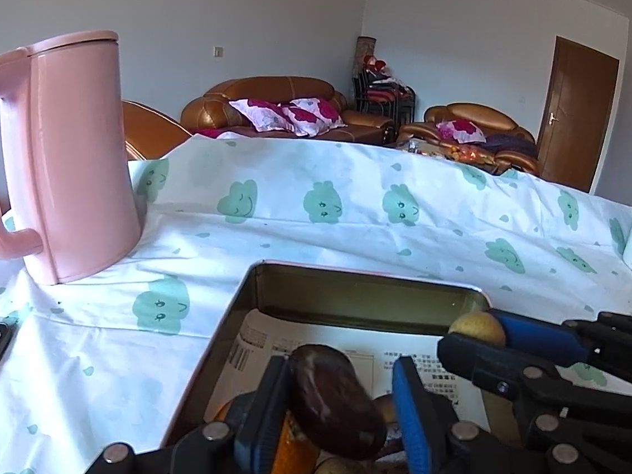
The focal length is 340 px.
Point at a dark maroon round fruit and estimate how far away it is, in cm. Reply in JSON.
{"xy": [330, 403], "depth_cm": 9.7}
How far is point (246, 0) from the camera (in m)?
2.179
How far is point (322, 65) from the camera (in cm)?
344.1
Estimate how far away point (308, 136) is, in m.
2.460
